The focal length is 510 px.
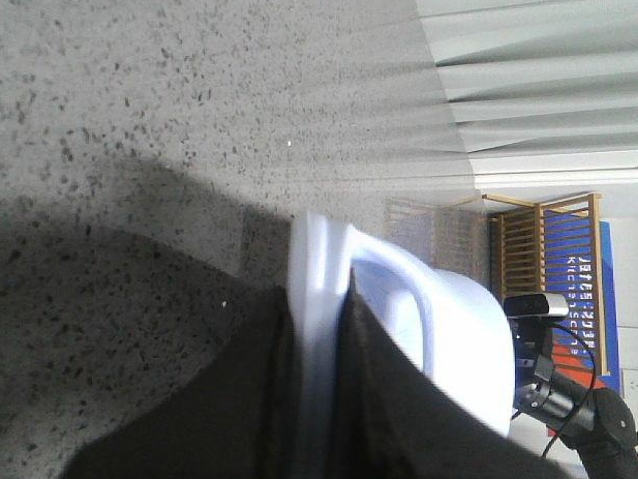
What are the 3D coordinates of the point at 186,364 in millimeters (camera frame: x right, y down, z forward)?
(-45, 42, 174)

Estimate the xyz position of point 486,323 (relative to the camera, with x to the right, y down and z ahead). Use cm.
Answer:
(6.4, 3.2, 19.7)

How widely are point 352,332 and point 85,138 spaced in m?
0.087

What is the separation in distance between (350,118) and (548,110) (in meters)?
0.559

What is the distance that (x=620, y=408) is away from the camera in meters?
0.561

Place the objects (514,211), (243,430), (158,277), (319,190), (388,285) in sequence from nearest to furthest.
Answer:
(243,430)
(158,277)
(388,285)
(319,190)
(514,211)

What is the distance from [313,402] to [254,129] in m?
0.137

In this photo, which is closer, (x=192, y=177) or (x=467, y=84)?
(x=192, y=177)

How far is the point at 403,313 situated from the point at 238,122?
0.100m

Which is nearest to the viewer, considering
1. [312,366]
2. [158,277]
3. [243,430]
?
[243,430]

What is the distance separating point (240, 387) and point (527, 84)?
78.2 centimetres

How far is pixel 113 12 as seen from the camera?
0.140 m

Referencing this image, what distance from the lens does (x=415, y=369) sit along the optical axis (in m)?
0.087

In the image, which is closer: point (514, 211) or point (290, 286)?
point (290, 286)

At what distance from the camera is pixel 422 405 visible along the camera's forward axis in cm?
7.5

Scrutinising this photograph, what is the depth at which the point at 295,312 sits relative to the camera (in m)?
0.114

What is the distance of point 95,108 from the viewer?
135mm

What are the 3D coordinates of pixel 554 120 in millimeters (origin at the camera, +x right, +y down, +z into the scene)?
(394, -199, 846)

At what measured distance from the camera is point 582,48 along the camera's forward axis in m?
0.613

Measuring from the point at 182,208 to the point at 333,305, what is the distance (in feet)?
0.255

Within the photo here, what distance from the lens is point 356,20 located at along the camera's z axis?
346mm

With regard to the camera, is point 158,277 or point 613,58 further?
point 613,58

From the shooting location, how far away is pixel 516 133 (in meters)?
0.888
